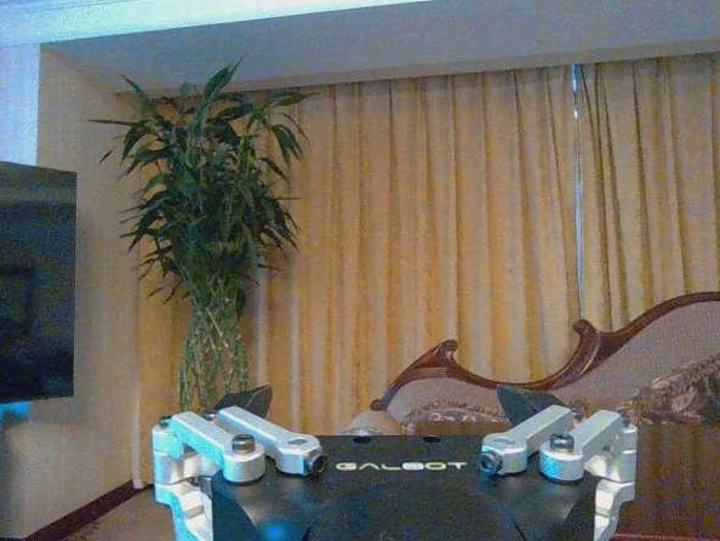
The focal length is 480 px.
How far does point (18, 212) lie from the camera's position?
6.178 feet

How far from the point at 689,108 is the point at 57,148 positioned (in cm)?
321.6

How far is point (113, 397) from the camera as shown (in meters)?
2.606

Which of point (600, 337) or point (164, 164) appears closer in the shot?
point (600, 337)

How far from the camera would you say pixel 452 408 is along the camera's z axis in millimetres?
1806

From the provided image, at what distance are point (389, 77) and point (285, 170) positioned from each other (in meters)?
0.783

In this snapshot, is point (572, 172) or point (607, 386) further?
point (572, 172)

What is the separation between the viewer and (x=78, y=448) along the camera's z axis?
2338mm

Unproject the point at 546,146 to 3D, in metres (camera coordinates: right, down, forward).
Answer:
(1.009, -0.673, 2.591)

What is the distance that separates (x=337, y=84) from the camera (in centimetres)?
281.1

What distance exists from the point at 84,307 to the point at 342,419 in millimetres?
1465

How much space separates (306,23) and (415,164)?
0.937 m

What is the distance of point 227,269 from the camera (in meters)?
2.079

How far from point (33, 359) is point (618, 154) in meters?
2.937

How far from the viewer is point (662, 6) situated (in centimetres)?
201.6

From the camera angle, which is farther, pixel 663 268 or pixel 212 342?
pixel 663 268

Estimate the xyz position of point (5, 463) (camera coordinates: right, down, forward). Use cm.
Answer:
(-154.1, 84.1, 204.4)

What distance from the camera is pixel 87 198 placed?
2.470m

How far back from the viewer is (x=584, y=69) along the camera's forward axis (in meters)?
2.624

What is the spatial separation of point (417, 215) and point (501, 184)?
480 millimetres

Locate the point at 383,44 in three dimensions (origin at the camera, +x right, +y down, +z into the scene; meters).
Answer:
(0.114, -1.076, 2.293)
